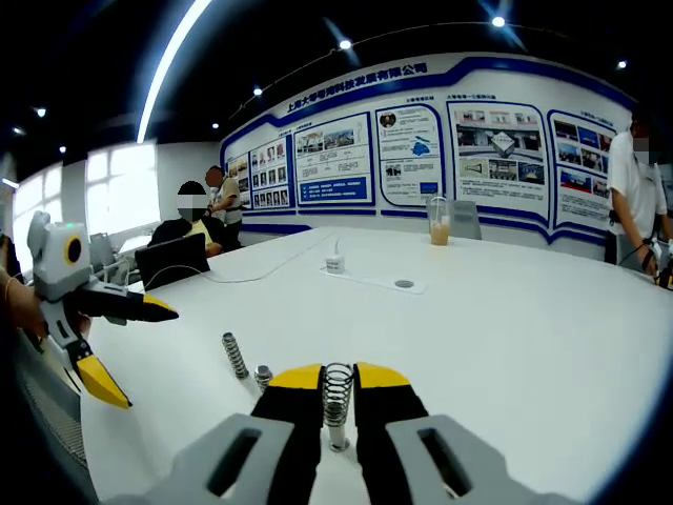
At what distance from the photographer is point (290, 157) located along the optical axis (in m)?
2.809

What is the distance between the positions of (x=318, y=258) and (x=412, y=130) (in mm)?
1865

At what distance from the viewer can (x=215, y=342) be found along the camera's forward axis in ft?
0.875

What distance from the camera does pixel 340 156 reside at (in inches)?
93.26

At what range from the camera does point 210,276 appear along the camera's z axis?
1.779 feet

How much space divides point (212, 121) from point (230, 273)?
457.4 cm

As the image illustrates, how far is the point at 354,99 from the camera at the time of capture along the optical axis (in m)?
2.021

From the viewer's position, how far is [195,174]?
370.4 cm

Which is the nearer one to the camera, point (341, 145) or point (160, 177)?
point (341, 145)

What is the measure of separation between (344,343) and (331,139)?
2.600 meters

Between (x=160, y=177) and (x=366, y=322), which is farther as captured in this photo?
(x=160, y=177)

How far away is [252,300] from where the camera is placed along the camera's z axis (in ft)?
1.314

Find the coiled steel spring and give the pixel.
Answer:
(337,390)

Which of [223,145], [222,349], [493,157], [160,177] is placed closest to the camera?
[222,349]

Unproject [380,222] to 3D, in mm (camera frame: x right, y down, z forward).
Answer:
(431, -410, 2354)

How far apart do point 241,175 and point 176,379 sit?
420.1 cm

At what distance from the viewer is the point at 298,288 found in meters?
0.450

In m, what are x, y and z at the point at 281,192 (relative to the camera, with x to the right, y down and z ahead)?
(-0.881, -1.016, 3.103)
